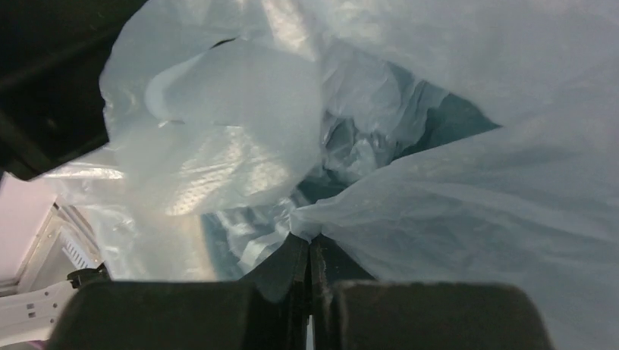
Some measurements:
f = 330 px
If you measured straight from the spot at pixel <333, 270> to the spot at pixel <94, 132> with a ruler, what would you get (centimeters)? Straight line: 7.8 cm.
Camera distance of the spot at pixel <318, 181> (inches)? The camera is 6.1 in from the spot at pixel <318, 181>.
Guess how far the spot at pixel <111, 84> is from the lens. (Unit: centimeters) It's about 9.5 cm away.
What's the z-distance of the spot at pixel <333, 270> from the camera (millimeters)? That's 82 mm.
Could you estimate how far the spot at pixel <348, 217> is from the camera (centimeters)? Its depth is about 12.8 cm.
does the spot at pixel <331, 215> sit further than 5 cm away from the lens yes
